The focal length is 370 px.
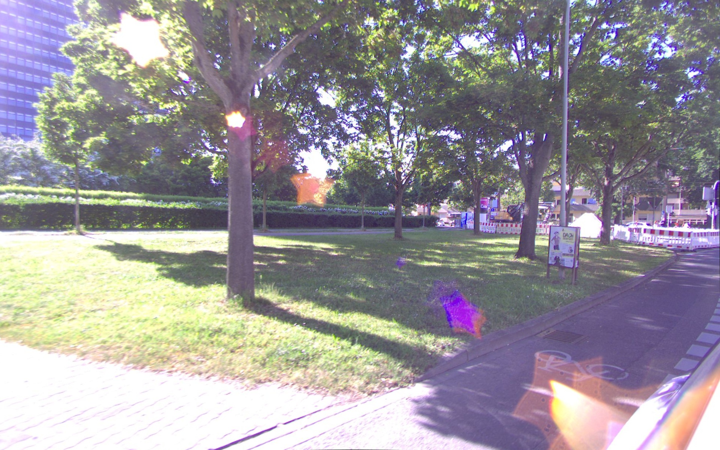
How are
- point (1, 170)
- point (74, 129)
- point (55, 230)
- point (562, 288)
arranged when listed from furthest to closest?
1. point (1, 170)
2. point (55, 230)
3. point (74, 129)
4. point (562, 288)

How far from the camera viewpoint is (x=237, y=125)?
5383mm

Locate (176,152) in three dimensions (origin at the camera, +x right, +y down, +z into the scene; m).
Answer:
(-4.74, -1.76, 9.90)

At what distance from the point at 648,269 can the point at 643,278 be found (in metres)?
1.87

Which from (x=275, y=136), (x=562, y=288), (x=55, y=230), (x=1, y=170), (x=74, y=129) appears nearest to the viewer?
(x=562, y=288)

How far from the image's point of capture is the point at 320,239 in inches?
793

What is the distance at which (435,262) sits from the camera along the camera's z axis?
37.5 feet

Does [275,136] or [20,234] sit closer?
[275,136]

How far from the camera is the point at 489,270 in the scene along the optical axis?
31.5 feet

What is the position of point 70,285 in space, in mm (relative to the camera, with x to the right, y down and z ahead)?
(-5107, 1118, 6684)

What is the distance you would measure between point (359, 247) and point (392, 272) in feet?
23.2

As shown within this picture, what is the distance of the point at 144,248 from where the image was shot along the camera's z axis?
13676mm

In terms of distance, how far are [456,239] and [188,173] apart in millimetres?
29904

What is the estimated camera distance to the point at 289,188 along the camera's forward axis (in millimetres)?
47644

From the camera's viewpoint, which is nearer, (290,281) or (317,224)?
(290,281)

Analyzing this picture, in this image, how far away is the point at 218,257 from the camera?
11.6m

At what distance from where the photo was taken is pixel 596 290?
7370 millimetres

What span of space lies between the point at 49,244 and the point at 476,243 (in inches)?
710

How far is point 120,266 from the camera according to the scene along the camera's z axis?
900 centimetres

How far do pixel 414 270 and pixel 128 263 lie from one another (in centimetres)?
726

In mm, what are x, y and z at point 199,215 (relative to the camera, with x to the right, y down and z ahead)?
(-10309, -323, 24698)

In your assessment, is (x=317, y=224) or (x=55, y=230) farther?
(x=317, y=224)

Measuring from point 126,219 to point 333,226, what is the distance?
16739 mm
